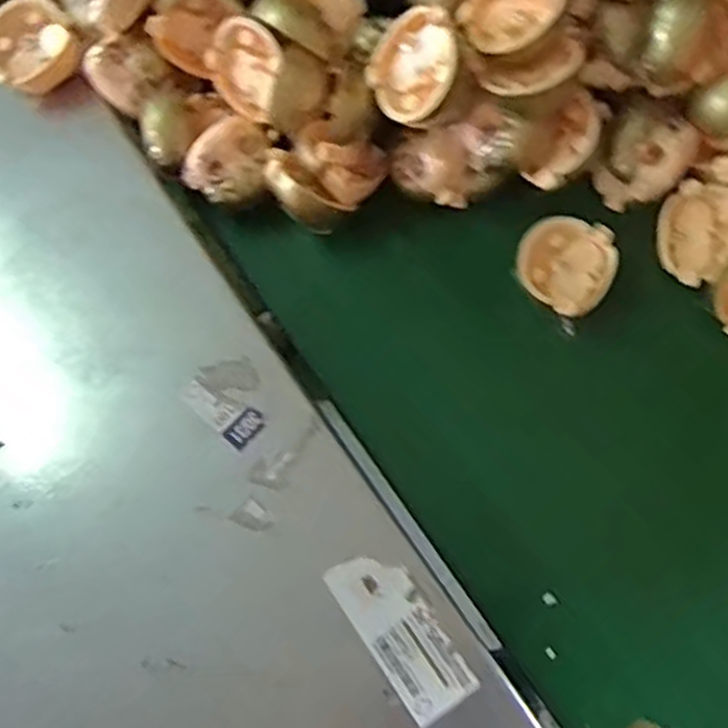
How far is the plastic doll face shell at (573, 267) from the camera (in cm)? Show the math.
Edge pixels: (515, 266), (619, 266)
Real span ~ 5.3 cm
Span in the image = 619 - 515 = 104 px
Focal length ~ 770 px
Depth = focal length * real span / span in the image = 770 * 5.3 / 104 = 39.2 cm
